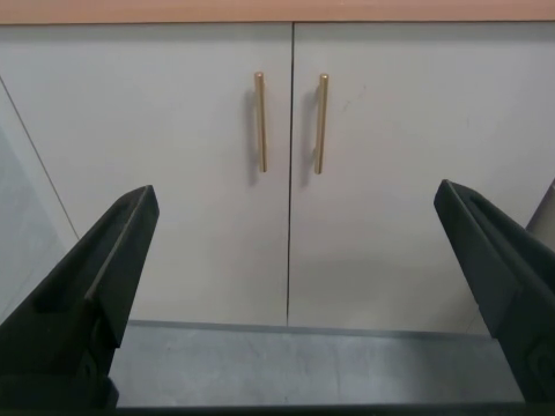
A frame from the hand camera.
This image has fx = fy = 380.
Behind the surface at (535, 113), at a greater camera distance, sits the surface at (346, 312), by 30.9cm.
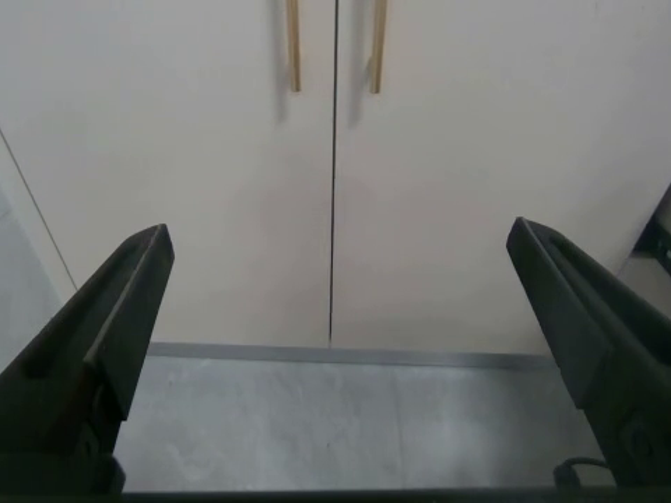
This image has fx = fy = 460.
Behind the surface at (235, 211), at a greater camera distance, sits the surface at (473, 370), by 27.1cm.
